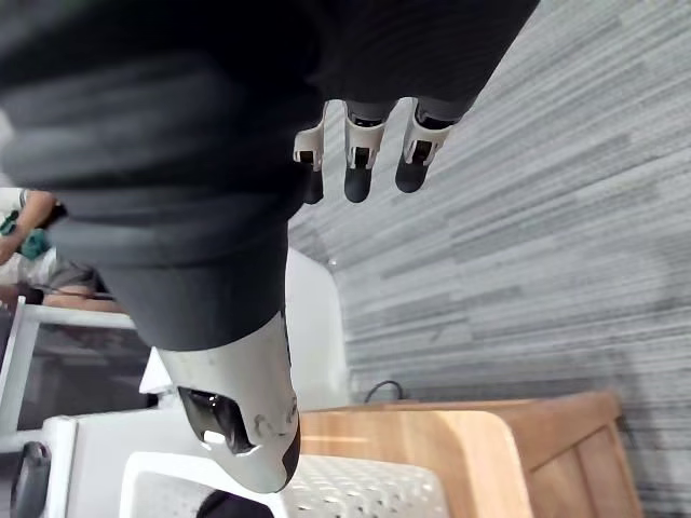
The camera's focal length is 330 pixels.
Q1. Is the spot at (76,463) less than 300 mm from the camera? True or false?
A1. false

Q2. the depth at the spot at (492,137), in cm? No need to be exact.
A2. 68 cm

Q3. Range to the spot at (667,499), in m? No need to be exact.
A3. 0.39 m

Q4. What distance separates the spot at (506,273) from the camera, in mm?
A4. 602 mm

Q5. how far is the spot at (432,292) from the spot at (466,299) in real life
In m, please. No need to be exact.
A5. 0.08 m

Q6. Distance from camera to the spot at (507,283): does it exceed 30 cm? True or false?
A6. true

